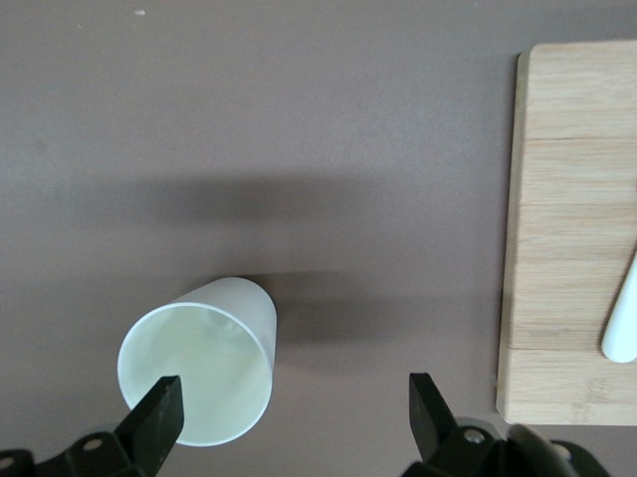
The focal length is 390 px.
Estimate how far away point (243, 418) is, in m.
0.200
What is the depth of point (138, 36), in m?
0.233
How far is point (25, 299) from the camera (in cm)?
26.7
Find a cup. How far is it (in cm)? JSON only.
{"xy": [213, 337], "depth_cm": 26.2}
